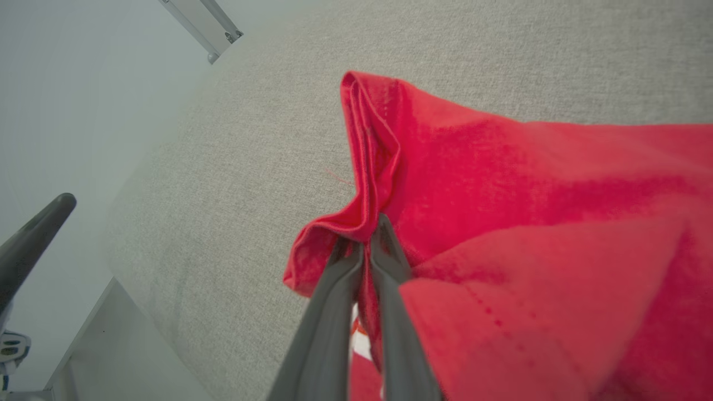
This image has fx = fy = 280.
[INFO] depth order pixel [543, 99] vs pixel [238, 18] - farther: pixel [238, 18]
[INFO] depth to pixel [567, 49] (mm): 171
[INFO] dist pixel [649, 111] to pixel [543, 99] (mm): 50
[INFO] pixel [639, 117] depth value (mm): 132
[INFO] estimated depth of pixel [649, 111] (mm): 131
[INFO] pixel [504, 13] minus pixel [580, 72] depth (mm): 57
